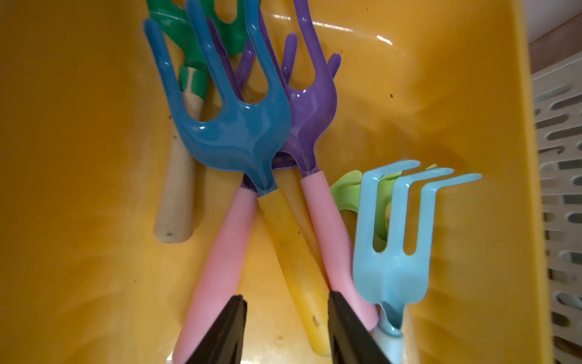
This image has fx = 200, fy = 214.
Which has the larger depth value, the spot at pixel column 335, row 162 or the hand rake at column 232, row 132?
the spot at pixel column 335, row 162
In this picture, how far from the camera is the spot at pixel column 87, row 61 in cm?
11 centimeters
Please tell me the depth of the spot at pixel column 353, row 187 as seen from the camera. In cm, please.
15 centimeters
